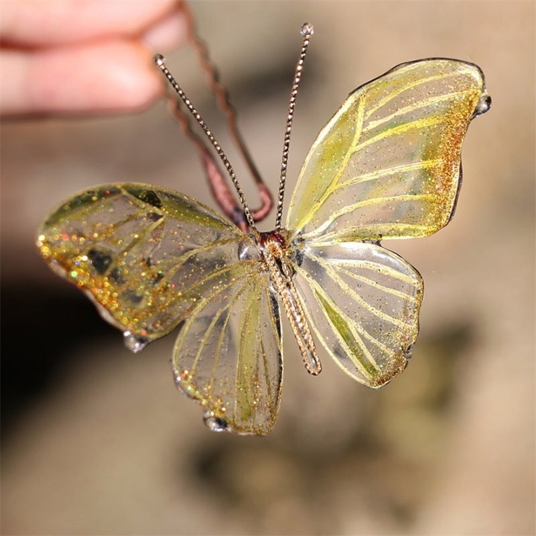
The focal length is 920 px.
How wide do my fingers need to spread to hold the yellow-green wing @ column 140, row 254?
23 millimeters.
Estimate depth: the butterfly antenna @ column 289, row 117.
136 millimeters.
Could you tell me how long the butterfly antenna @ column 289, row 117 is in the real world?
31 millimeters.
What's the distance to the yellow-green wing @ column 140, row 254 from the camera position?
134 millimeters.
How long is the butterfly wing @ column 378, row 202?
47 millimeters.
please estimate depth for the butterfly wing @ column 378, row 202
138 millimeters.
